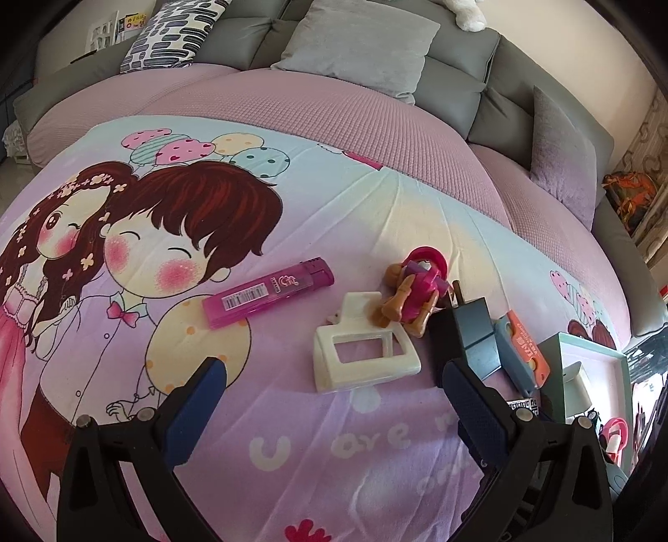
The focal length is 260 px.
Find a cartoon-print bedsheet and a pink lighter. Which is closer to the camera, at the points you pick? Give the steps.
Cartoon-print bedsheet: at (154, 215), depth: about 15.6 cm
Pink lighter: at (228, 307), depth: about 13.4 cm
Depths: 13.4 < 15.6
Closer to the camera: pink lighter
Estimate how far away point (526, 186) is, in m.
0.49
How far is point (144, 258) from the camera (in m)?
0.14
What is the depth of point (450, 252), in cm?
22.2
